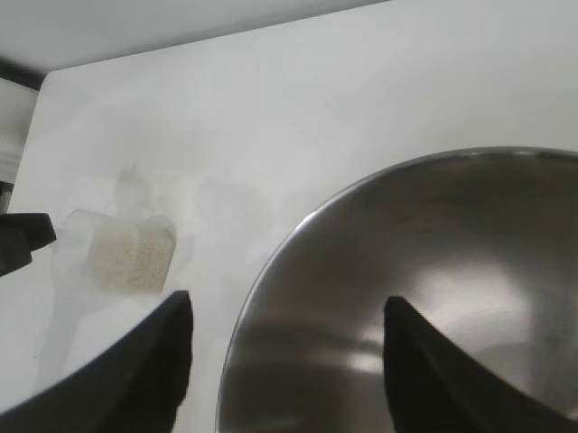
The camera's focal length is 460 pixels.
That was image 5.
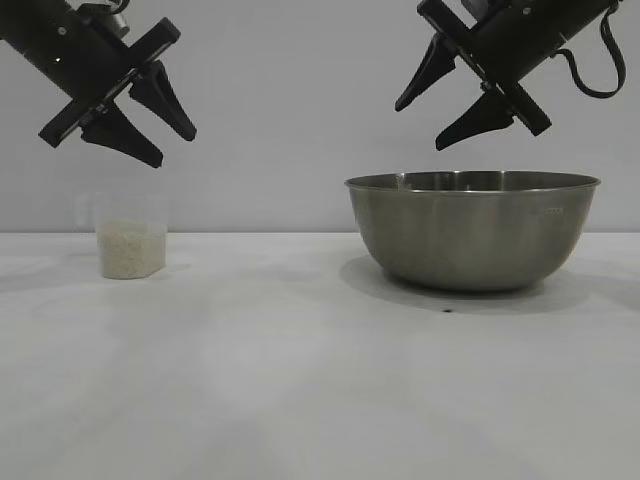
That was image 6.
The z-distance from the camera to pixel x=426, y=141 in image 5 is 27.3 cm.
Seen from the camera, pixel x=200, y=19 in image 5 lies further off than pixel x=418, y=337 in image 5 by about 34.2 cm.
